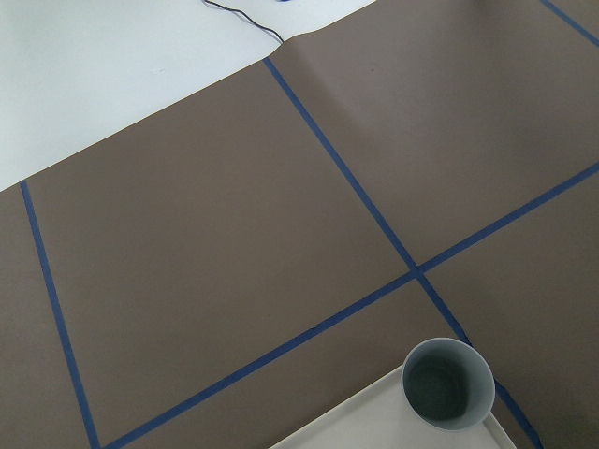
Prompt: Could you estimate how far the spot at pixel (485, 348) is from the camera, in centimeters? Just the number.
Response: 45.6

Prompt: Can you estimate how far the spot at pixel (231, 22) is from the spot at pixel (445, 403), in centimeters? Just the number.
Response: 76.7

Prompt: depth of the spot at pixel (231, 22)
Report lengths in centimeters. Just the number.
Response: 85.5

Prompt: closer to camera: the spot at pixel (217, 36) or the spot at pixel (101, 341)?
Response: spot at pixel (101, 341)

